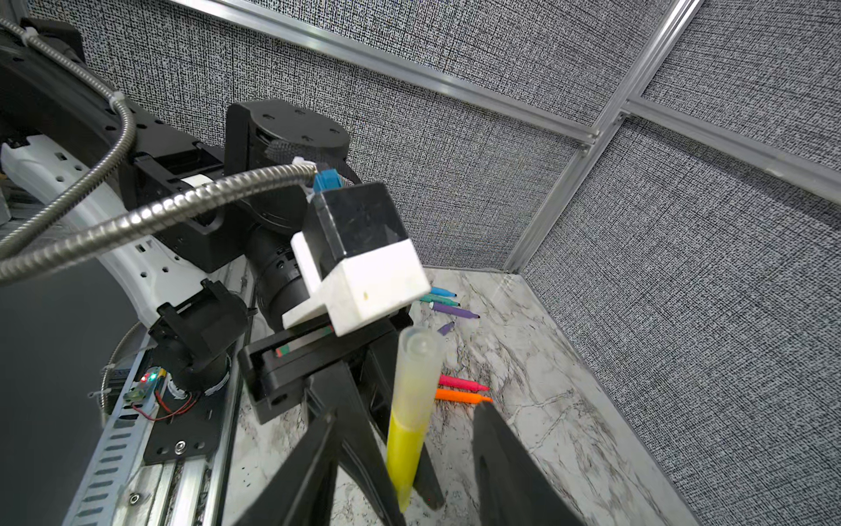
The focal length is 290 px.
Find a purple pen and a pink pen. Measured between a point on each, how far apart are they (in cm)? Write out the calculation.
Purple pen: at (439, 307), depth: about 66.2 cm
Pink pen: at (451, 382), depth: about 52.1 cm
Difference in the image plane: about 10.0 cm
Depth difference = 66.2 - 52.1 = 14.1 cm
Distance = sqrt(difference in the image plane^2 + depth difference^2) = sqrt(10.0^2 + 14.1^2) = 17.3 cm
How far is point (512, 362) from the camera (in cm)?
61.8
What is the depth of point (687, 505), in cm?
51.3
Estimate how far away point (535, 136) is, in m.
0.708
